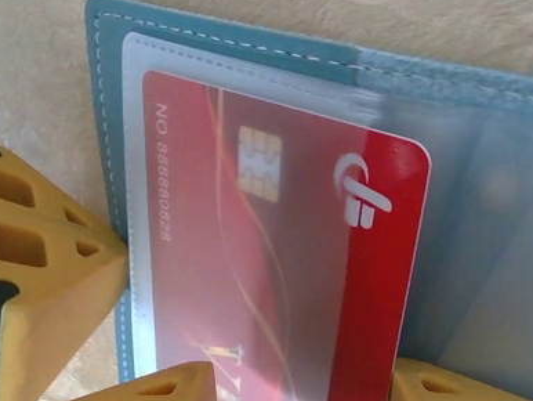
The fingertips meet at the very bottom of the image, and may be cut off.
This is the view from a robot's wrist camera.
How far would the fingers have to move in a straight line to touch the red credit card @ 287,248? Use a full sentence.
The red credit card @ 287,248 is located 2.5 centimeters from the end effector's fingertips.
